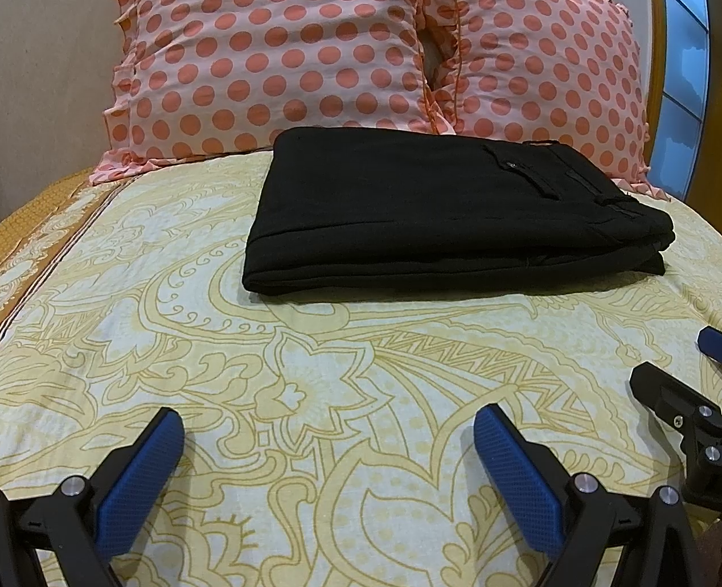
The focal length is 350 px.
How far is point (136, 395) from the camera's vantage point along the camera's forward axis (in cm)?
11.7

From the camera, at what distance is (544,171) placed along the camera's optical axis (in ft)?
0.94

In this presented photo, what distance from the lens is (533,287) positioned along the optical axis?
0.18 m

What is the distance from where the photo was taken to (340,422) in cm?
11.7

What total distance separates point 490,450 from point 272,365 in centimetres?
8.9

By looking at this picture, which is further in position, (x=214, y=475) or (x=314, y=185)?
(x=314, y=185)

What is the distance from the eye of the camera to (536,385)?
130mm

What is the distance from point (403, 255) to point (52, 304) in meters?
0.22

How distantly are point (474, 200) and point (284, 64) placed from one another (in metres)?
0.30

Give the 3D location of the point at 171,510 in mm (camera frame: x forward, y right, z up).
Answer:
(83, -59, -68)

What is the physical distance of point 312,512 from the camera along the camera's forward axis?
0.09 m

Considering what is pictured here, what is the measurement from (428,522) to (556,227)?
169mm

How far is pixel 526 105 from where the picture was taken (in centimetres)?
40.1

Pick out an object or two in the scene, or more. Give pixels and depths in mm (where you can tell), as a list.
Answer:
- bedsheet [331, 399]: 125 mm
- black pants [451, 217]

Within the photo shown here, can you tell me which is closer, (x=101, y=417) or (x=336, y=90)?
(x=101, y=417)

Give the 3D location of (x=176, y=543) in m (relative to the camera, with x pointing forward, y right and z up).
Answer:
(0.074, -0.054, -0.075)

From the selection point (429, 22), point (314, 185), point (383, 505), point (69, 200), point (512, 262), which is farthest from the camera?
point (429, 22)

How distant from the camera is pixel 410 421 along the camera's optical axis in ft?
0.39
